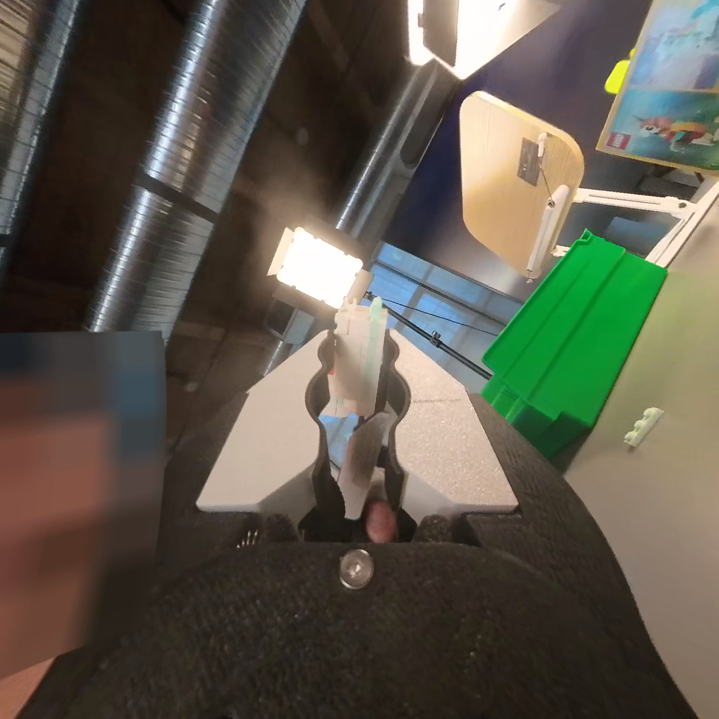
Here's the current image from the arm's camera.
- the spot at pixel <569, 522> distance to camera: 0.06 m
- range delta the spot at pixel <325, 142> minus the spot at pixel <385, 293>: -0.64 m
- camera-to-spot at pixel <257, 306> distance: 2.96 m
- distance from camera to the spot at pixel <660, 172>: 1.22 m
